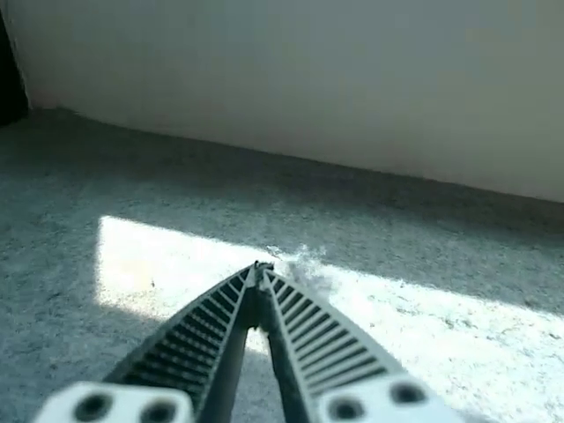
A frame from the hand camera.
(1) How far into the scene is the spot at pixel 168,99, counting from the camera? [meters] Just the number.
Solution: 0.493
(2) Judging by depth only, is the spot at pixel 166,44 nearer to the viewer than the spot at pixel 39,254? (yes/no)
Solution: No
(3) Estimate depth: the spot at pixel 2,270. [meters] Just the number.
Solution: 0.302
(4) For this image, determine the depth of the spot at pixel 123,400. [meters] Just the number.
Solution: 0.071
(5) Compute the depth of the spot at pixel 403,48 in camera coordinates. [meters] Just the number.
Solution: 0.394
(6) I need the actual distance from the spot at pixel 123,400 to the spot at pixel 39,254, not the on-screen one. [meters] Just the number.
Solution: 0.298
